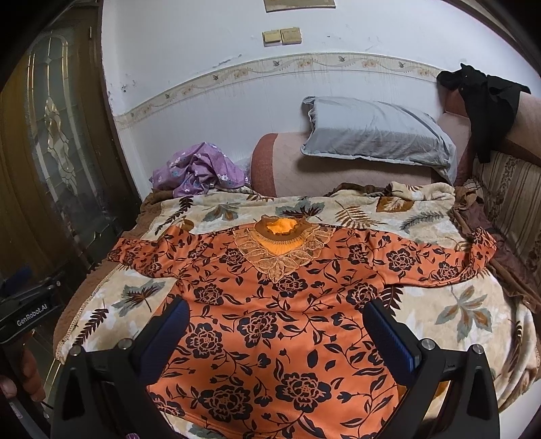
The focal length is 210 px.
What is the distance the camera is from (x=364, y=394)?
220 millimetres

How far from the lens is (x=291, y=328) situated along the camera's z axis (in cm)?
32.7

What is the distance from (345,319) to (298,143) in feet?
2.142

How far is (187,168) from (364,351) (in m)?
0.820

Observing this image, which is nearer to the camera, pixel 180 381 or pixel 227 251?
pixel 180 381

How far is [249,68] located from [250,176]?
1.797 feet

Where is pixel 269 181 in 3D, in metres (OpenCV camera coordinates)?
(-0.019, -0.210, 0.753)

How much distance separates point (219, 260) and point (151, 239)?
1.101 ft

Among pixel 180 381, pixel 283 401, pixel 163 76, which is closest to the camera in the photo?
pixel 283 401

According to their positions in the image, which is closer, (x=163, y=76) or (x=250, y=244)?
(x=250, y=244)

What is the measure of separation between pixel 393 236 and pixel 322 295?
25.8 cm

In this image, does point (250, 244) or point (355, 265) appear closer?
point (355, 265)

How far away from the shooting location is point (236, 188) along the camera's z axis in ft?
2.543

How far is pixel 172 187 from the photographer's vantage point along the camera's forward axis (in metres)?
0.780

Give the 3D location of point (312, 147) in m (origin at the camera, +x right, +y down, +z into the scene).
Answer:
(0.124, -0.293, 0.619)

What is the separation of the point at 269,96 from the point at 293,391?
104.4cm

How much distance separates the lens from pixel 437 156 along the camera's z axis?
20.53 inches

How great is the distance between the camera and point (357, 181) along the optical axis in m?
0.671

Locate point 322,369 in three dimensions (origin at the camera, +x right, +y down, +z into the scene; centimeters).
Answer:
(7.3, 20.3, 26.8)

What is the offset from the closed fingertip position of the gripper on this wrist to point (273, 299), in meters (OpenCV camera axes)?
(-0.003, 0.086, 0.272)

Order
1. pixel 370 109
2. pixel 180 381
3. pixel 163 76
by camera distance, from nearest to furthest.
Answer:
1. pixel 180 381
2. pixel 370 109
3. pixel 163 76

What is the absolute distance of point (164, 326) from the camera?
8.5cm

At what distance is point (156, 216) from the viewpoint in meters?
0.755

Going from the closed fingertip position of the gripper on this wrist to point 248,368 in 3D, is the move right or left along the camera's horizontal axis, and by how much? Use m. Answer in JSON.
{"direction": "left", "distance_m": 0.042}

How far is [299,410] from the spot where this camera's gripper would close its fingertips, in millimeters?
216

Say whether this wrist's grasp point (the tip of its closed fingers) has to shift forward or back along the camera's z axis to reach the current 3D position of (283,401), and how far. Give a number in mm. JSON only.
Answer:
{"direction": "forward", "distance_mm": 94}

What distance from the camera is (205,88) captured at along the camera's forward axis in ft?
2.609
